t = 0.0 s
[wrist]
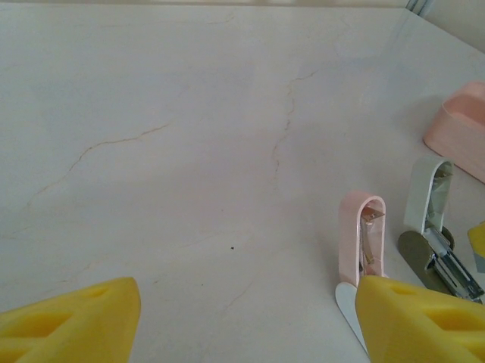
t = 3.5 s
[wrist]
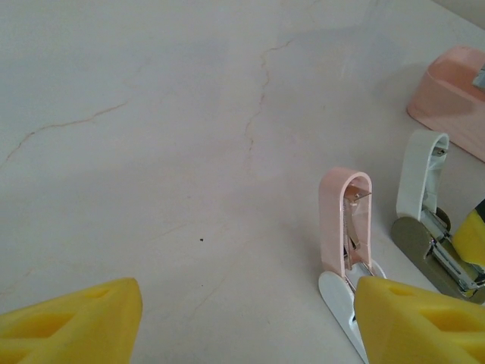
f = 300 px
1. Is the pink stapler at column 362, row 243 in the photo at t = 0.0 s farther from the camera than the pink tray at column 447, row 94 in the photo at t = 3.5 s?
No
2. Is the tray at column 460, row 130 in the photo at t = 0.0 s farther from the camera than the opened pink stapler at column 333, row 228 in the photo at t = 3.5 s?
Yes
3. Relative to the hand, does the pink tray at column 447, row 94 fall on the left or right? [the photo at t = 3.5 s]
Right
